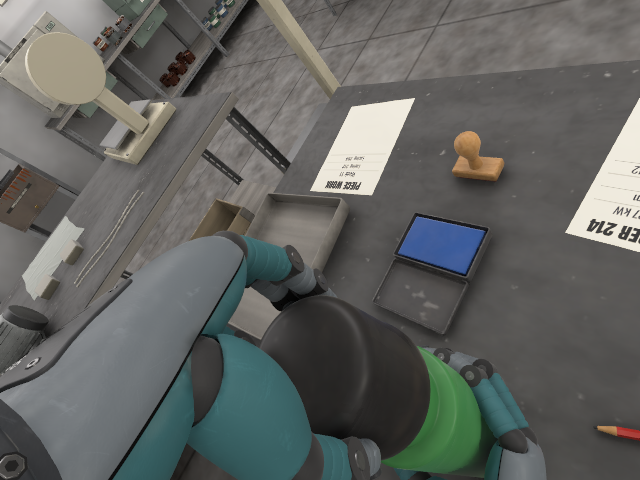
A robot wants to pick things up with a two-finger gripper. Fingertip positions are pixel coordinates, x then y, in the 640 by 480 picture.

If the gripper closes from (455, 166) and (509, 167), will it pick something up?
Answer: No

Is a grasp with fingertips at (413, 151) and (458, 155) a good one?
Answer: No

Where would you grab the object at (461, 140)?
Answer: [[447, 148], [496, 157]]

